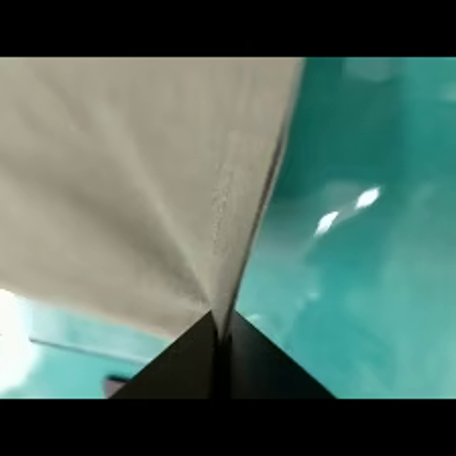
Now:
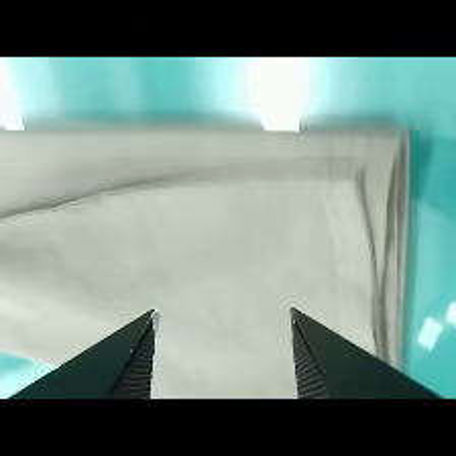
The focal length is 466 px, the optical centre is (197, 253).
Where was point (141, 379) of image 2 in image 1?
on the gripper
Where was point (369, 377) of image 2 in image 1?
on the gripper
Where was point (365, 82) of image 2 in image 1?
out of view
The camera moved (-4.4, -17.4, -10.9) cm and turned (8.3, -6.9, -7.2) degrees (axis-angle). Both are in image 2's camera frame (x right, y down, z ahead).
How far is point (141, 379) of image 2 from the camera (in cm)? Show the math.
In image 1: it moves with the camera, so can't triangulate
Depth: about 14.8 cm
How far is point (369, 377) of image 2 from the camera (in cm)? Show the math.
In image 1: it moves with the camera, so can't triangulate
Depth: about 11.3 cm
